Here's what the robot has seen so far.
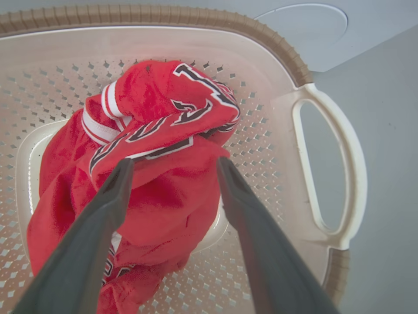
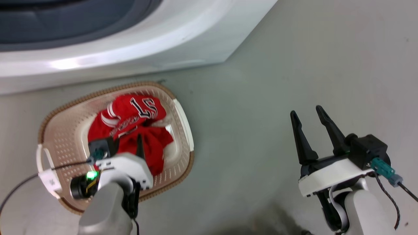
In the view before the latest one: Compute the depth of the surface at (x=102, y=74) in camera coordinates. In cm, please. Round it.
18 cm from the camera.
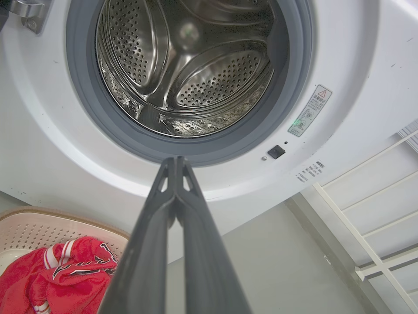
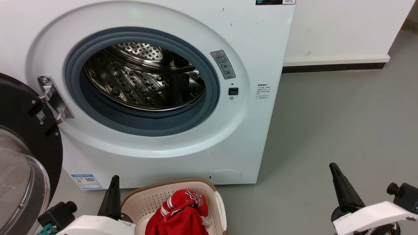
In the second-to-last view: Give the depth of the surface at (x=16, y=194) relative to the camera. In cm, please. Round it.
It's about 42 cm away.
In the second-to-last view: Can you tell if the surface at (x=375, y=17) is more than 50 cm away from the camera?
no
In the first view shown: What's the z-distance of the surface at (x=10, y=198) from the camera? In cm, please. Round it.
Around 20 cm.
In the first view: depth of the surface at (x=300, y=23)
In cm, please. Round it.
The camera is 21 cm from the surface at (x=300, y=23).
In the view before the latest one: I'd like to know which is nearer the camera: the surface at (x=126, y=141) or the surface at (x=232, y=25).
The surface at (x=126, y=141) is closer to the camera.
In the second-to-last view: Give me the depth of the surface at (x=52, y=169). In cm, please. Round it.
Roughly 38 cm.
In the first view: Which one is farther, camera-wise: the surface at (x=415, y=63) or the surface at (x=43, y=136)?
Farther: the surface at (x=415, y=63)
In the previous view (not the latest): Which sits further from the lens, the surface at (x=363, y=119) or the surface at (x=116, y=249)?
The surface at (x=116, y=249) is the farther one.
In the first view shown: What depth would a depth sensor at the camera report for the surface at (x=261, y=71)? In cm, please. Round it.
About 19 cm.
